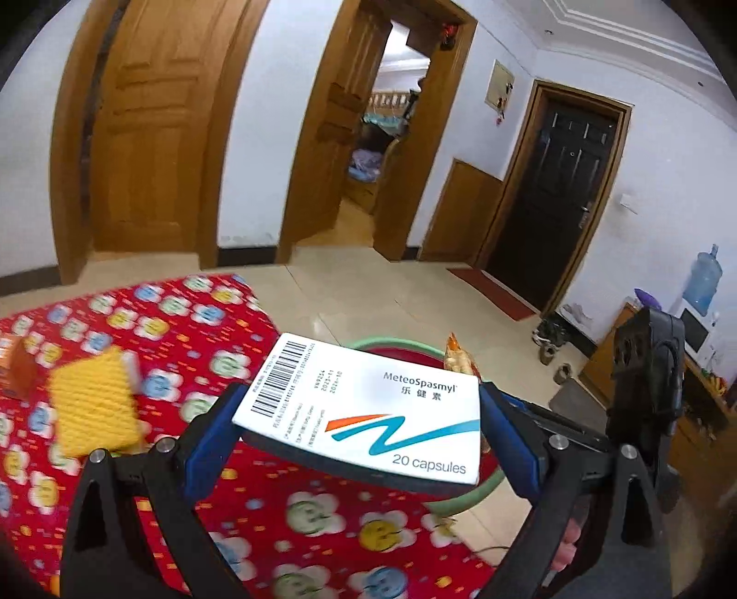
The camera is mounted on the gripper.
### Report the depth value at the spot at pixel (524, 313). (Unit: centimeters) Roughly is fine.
201 cm

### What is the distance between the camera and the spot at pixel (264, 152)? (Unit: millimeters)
1193 mm

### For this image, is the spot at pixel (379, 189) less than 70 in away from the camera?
No

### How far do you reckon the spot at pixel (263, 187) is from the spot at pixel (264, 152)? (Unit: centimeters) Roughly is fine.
19 cm

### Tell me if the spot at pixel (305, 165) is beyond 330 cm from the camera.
No

